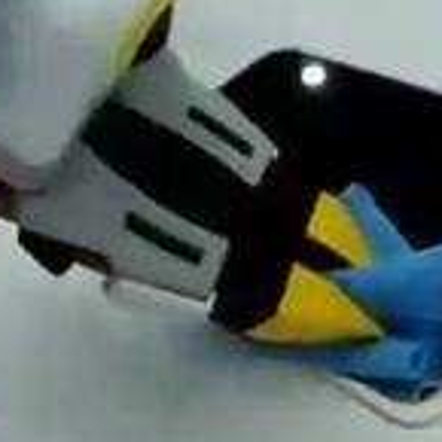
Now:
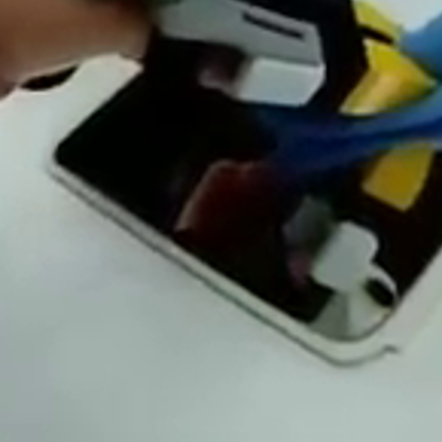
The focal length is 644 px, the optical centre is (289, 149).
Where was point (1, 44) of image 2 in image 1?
moved
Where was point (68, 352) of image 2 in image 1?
[104, 392]
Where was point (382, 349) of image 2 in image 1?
out of view
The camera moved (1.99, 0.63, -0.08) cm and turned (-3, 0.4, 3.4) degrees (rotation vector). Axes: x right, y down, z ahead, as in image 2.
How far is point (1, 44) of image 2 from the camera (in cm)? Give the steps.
In image 1: it moved, so can't triangulate
Estimated depth ≈ 19.7 cm
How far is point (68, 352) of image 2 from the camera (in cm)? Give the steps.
In image 1: (104, 392)
Lens distortion: too large to triangulate
Estimated depth ≈ 24.4 cm
